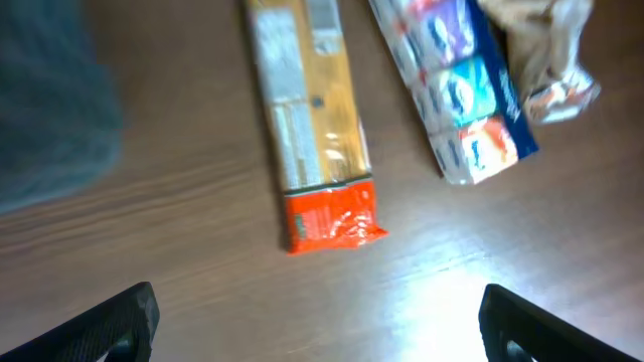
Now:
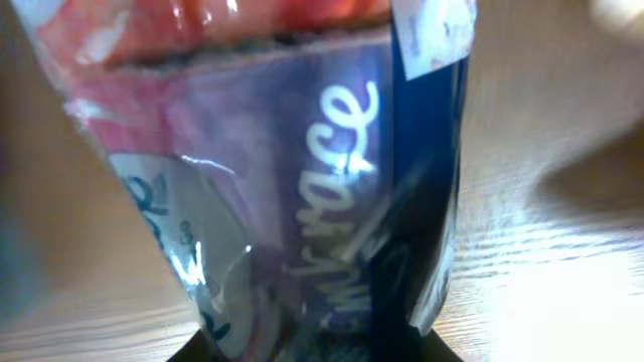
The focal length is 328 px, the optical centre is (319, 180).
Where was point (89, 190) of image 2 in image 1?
[191, 69]
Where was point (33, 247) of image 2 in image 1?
[121, 115]
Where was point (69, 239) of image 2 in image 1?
[161, 108]
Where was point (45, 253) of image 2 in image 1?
[132, 120]
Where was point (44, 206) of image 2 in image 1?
[145, 81]
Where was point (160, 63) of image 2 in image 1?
out of view
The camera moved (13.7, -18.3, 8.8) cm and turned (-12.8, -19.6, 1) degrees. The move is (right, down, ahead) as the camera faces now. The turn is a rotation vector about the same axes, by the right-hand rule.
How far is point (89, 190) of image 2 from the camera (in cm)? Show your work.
Same point in image 1: (191, 69)
Lens distortion: small
Without the rotation = (191, 69) rotated by (12.8, 19.6, -1) degrees = (300, -8)
Parallax in x = 300 - 89 = 211 px
Pixels from centre = 300 - 319 = -19 px
Depth = (focal length · move right - pixels from centre · move ahead) / parallax = (328 · 13.7 - (-19) · 8.8) / 211 = (4493.6 - (-167.2)) / 211 = 4660.8 / 211 = 22.1 cm
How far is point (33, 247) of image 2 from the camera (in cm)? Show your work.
Same point in image 1: (121, 115)
Lens distortion: small
Without the rotation = (121, 115) rotated by (12.8, 19.6, -1) degrees = (243, 50)
Parallax in x = 243 - 33 = 210 px
Pixels from centre = 243 - 319 = -76 px
Depth = (focal length · move right - pixels from centre · move ahead) / parallax = (328 · 13.7 - (-76) · 8.8) / 210 = (4493.6 - (-668.8)) / 210 = 5162.4 / 210 = 24.6 cm
